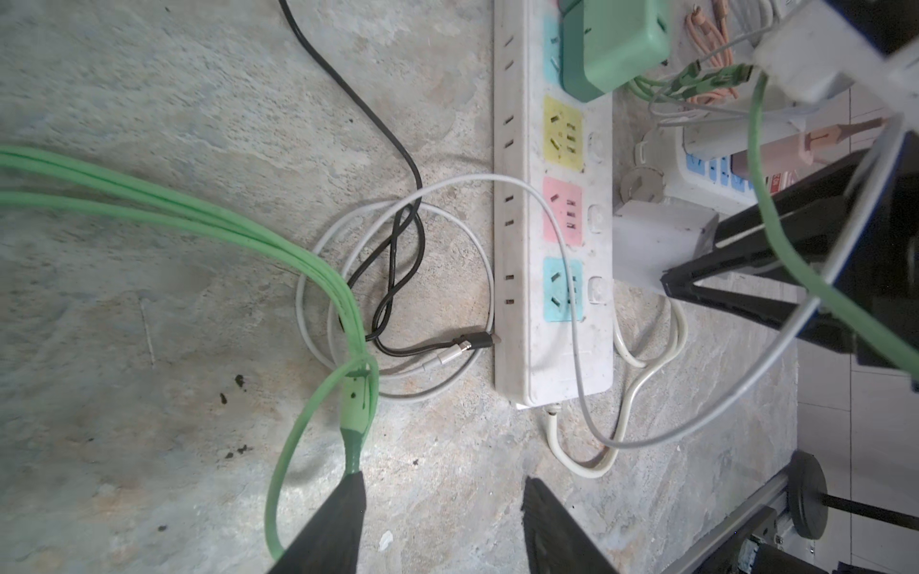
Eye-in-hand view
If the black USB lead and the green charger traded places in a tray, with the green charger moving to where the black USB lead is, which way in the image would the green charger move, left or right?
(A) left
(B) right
A

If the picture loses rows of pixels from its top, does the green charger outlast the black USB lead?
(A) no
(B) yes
A

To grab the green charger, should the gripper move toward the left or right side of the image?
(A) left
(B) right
B

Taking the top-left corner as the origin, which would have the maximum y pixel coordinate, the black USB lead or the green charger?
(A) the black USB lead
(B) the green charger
A

